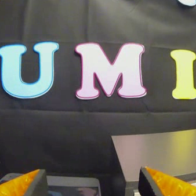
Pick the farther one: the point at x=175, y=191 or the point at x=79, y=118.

When the point at x=175, y=191 and the point at x=79, y=118 are compared by camera distance, the farther is the point at x=79, y=118.

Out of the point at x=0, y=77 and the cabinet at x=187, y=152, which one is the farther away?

Checking the point at x=0, y=77 against the cabinet at x=187, y=152, the farther from the camera turns out to be the point at x=0, y=77.

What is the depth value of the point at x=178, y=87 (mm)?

From where the picture was taken, the point at x=178, y=87 is about 964 millimeters away.

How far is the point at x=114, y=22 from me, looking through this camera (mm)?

The point at x=114, y=22 sits 938 millimeters from the camera.

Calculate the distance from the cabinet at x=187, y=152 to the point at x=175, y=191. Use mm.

In the real scene, the cabinet at x=187, y=152 and the point at x=175, y=191 are separated by 339 millimeters, point to point.

